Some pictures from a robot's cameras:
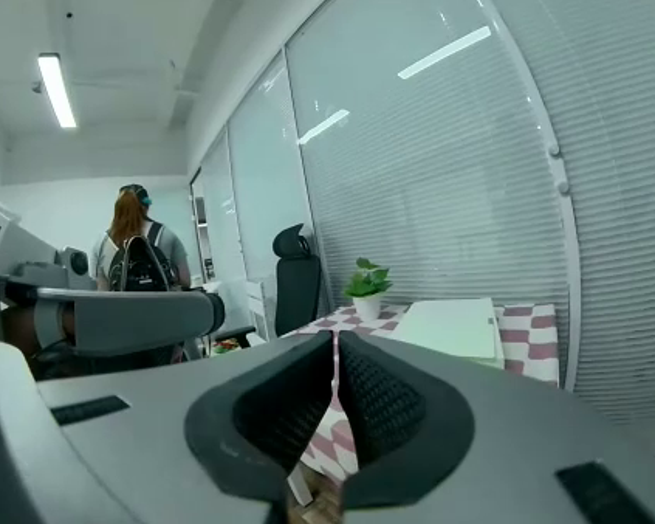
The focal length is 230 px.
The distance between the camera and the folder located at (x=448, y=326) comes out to 0.55 meters.
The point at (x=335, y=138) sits 1.03 meters from the camera.
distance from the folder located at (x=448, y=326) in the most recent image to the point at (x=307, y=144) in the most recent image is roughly 1.10 meters
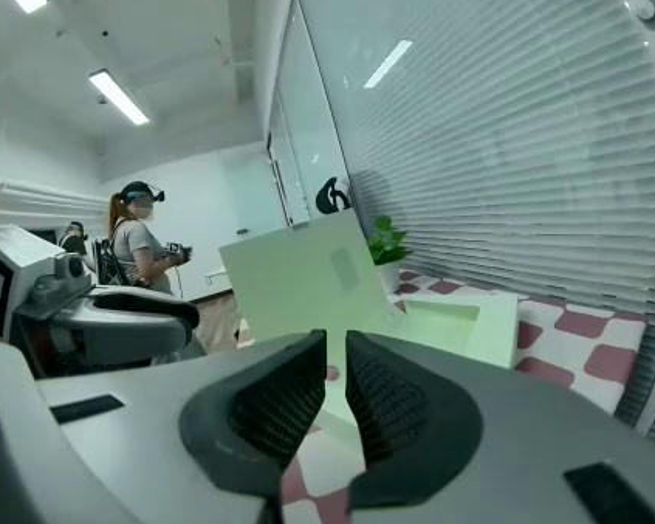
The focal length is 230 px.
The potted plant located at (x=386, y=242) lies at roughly 0.64 meters from the camera.
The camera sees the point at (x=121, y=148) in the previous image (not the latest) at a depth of 2.63 meters.
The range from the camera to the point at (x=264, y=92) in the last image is 2.40 meters.
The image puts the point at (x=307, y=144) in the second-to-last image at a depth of 1.18 meters.
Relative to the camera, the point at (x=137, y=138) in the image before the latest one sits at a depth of 2.77 meters.
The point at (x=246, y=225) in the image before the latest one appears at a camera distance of 1.92 meters.
